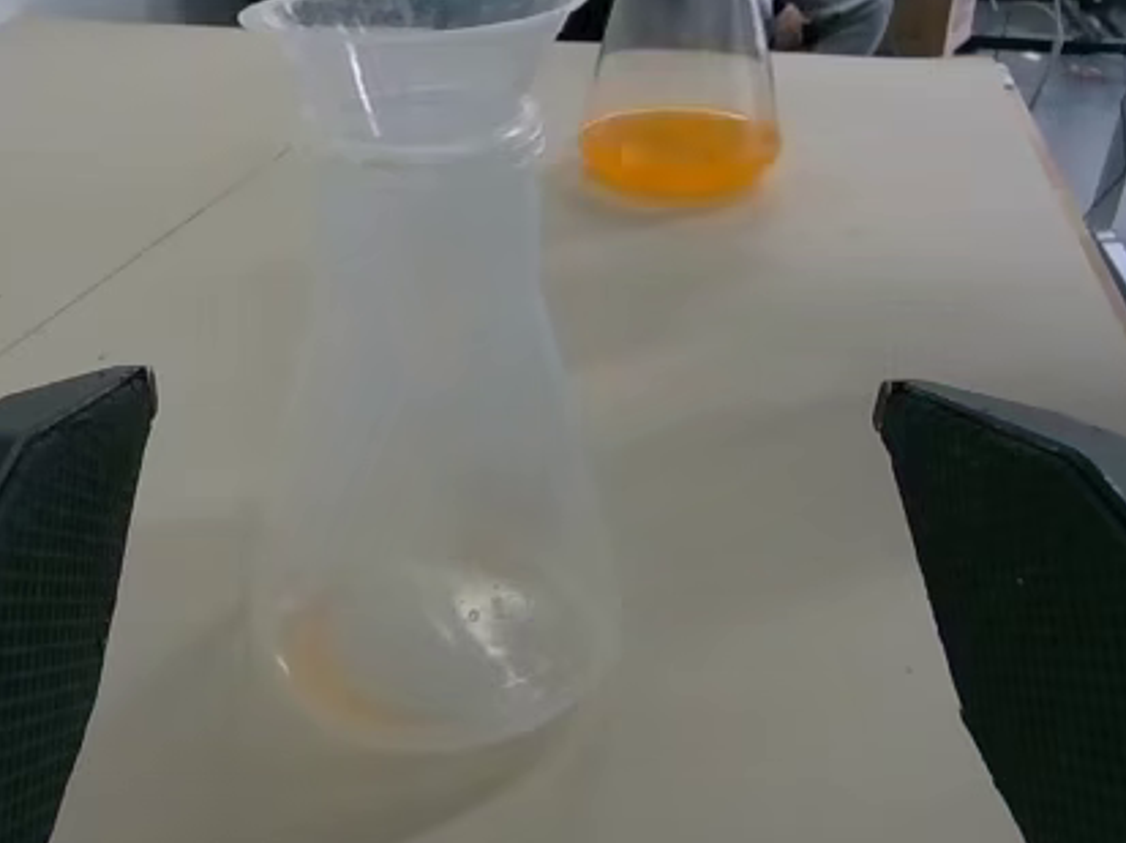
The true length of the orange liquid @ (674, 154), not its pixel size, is 8 centimetres.
